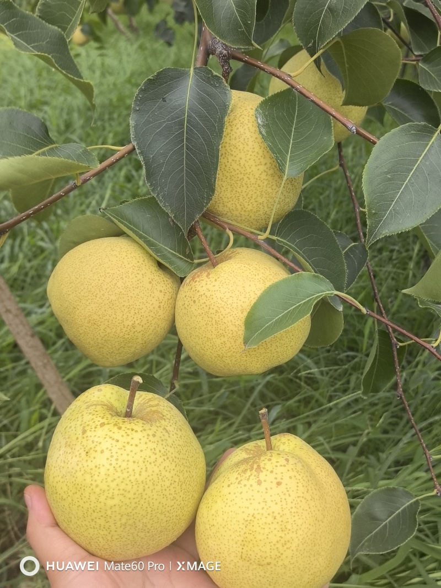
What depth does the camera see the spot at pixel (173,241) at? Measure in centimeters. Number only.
53.1

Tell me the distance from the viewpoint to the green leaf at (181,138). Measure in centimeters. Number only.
49.9

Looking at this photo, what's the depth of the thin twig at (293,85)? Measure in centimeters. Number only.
51.4

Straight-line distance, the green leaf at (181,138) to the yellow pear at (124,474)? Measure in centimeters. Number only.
19.2

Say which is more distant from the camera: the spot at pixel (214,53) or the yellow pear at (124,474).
spot at pixel (214,53)

